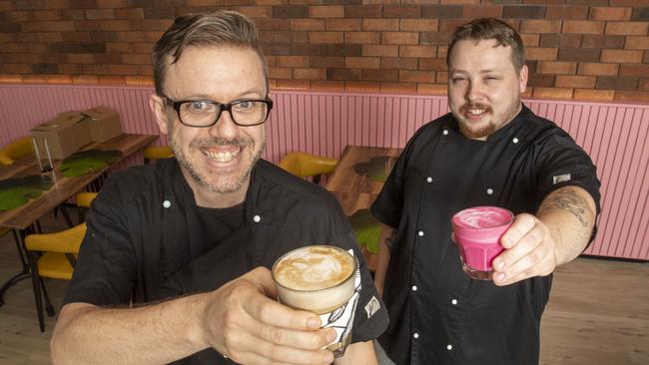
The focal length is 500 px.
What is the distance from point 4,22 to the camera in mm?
5191

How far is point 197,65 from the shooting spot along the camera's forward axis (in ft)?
4.35

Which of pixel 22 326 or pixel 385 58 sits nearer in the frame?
pixel 22 326

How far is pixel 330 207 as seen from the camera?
1.54 m

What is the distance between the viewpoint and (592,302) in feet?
12.8

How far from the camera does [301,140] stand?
480cm

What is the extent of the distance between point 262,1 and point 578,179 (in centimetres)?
358

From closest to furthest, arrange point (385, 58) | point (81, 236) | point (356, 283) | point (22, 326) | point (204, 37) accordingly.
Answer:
point (356, 283), point (204, 37), point (81, 236), point (22, 326), point (385, 58)

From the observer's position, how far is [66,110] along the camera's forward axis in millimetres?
5223

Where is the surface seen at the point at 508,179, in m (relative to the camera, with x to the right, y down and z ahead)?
(0.72, -0.01, 1.94)

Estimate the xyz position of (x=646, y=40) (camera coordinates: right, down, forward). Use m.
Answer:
(2.51, -1.11, 3.90)

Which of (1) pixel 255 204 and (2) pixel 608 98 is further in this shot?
(2) pixel 608 98

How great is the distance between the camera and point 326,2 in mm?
4336

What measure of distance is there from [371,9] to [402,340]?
9.94 ft

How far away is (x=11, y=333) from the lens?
11.9 ft

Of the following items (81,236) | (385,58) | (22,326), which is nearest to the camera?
(81,236)

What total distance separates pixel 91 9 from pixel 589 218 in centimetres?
496

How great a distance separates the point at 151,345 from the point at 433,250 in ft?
4.14

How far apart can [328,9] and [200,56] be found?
3.28m

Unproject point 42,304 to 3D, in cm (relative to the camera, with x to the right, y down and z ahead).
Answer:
(-213, 92, 377)

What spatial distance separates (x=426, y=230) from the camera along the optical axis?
2.04 metres

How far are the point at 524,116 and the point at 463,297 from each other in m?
0.77

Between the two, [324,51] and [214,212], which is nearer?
[214,212]
